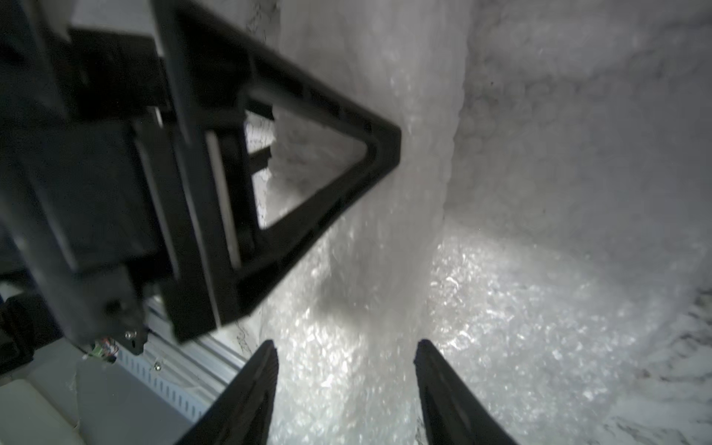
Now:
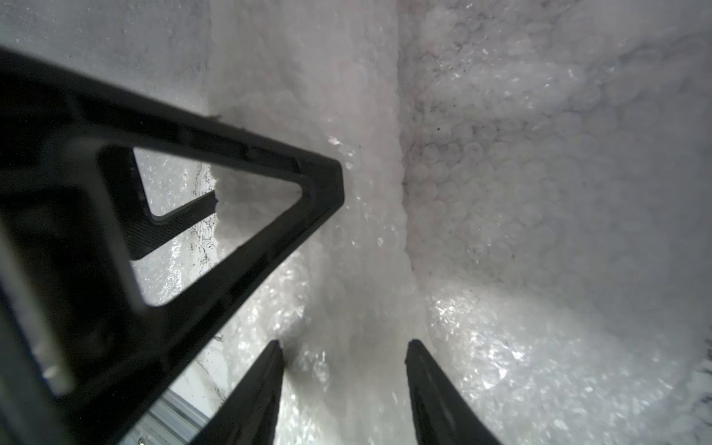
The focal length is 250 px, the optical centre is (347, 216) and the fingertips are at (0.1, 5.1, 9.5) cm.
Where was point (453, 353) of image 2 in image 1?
[472, 293]
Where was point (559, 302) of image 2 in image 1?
[575, 254]
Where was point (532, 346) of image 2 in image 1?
[545, 290]
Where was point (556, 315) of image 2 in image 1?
[571, 264]
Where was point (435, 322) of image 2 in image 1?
[459, 266]
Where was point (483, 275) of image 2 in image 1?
[511, 227]
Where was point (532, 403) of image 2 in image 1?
[536, 337]
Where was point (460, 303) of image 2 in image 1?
[485, 251]
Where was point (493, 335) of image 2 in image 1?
[511, 280]
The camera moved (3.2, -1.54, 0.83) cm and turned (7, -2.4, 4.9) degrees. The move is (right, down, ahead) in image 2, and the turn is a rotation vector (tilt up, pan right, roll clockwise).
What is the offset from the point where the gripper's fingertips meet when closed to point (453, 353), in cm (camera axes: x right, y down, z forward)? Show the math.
Match in image 1: (472, 293)
Lens distortion: small
Without the rotation = (472, 293) rotated by (-7, 2.4, -4.9) degrees = (499, 318)
Shift in x = 499 - 453 = 46 px
Pixels from centre = 499 - 347 = 152 px
Depth = (focal length * move right - pixels from centre * move ahead) / shift = (250 * 3.2 - 152 * 0.83) / 46 = (800 - 126.16) / 46 = 673.84 / 46 = 14.6 cm
Right of the camera ~ 6.3 cm
Down from the camera ~ 7.4 cm
Offset = (right, down, depth) - fingertips = (6.3, 7.4, 14.6) - (0.1, 5.1, 9.5) = (6.2, 2.3, 5.1) cm
Is that point where the fingertips would close? no
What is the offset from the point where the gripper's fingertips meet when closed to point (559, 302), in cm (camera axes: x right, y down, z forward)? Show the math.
Match in image 1: (575, 254)
Lens distortion: small
Without the rotation = (575, 254) rotated by (-7, 2.4, -4.9) degrees = (604, 267)
Shift in x = 604 - 559 = 45 px
Pixels from centre = 604 - 347 = 257 px
Depth = (focal length * move right - pixels from centre * move ahead) / shift = (250 * 3.2 - 257 * 0.83) / 45 = (800 - 213.31) / 45 = 586.69 / 45 = 13.0 cm
Right of the camera ~ 11.1 cm
Down from the camera ~ 4.2 cm
Offset = (right, down, depth) - fingertips = (11.1, 4.2, 13.0) - (0.1, 5.1, 9.5) = (11.0, -0.9, 3.5) cm
Is that point where the fingertips would close? no
